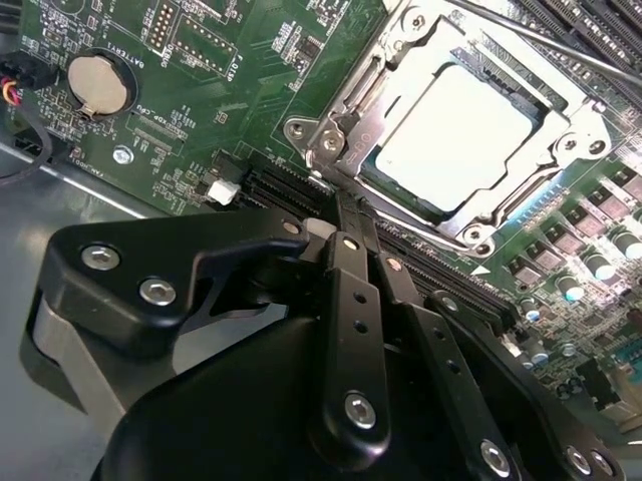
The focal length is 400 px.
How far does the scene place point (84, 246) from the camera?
7.2cm

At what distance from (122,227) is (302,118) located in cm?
8.2

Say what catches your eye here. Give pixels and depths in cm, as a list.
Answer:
- round coin battery [98, 81]: 13.4 cm

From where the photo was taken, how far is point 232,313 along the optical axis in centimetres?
10.5

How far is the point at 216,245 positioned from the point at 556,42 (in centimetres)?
12.1

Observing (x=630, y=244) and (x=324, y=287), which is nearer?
(x=324, y=287)

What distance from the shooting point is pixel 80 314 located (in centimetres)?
6.7

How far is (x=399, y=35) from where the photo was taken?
0.122m

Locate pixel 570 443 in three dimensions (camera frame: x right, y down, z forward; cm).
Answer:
(5.1, 4.2, 8.0)

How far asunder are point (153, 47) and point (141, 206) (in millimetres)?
64

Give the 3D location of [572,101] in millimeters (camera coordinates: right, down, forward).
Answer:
(85, -46, 133)

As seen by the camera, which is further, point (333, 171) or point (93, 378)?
point (333, 171)

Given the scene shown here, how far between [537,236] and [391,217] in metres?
0.063

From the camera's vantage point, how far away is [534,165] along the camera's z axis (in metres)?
0.142

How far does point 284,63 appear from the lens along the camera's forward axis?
133mm

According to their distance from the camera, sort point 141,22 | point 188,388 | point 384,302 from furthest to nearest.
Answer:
point 141,22, point 384,302, point 188,388

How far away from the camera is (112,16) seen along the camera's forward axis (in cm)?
12.8

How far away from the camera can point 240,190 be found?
15.0cm
